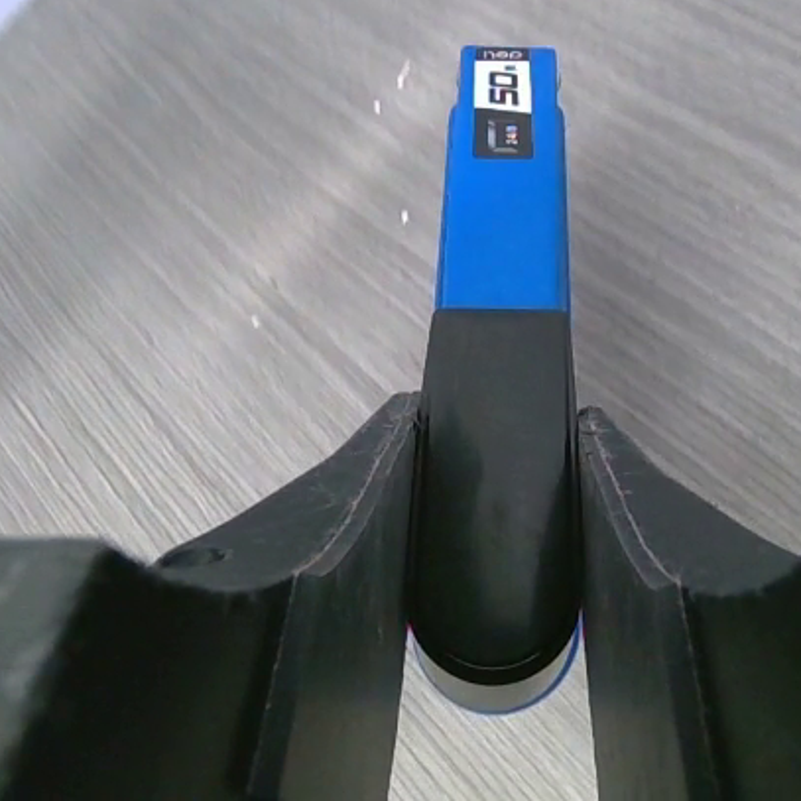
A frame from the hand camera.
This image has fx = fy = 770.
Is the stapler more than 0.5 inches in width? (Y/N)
Y.

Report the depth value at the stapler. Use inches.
~6.0 inches.

